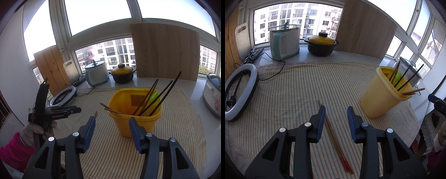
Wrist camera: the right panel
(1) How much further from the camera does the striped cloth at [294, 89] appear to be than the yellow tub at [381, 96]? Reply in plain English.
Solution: Around 2.5 in deeper.
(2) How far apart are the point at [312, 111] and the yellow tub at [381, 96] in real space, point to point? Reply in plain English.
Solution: Somewhere around 7.4 in.
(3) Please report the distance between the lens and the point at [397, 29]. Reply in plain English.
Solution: It's 21.1 in away.
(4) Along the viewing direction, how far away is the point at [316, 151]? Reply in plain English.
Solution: Approximately 6.1 in.
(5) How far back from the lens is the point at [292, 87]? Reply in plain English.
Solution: Somewhere near 10.1 in.
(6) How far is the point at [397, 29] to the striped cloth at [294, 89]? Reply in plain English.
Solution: approx 39.4 in
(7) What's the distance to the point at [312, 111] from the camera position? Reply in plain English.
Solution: The camera is 8.9 in from the point at [312, 111].
